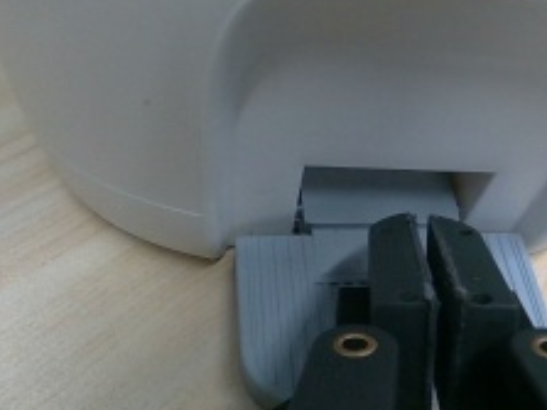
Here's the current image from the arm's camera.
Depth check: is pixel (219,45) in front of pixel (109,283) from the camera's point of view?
yes
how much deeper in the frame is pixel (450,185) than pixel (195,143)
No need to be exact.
3 cm
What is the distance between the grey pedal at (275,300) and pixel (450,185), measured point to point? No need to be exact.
5 cm
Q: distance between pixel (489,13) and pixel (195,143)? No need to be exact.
5 cm
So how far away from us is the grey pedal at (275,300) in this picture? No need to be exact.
9 cm
